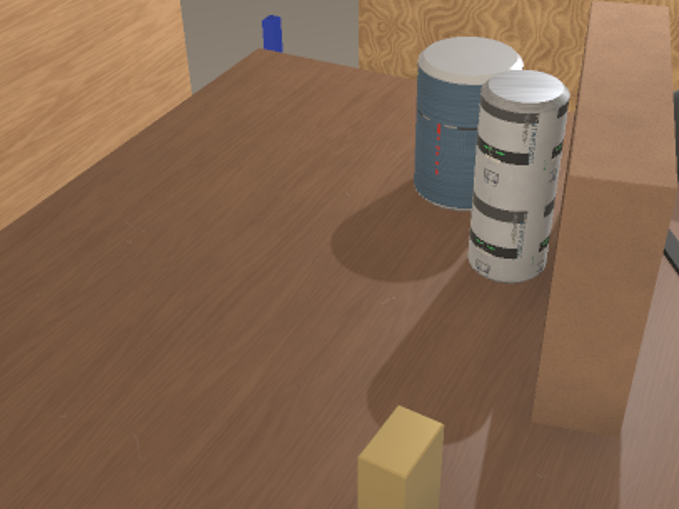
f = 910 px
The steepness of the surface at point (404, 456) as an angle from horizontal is 0 deg.
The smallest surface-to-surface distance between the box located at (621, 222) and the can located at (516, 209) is 5 mm.
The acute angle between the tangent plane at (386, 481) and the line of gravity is 0 deg.
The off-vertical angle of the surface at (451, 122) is 0 deg.
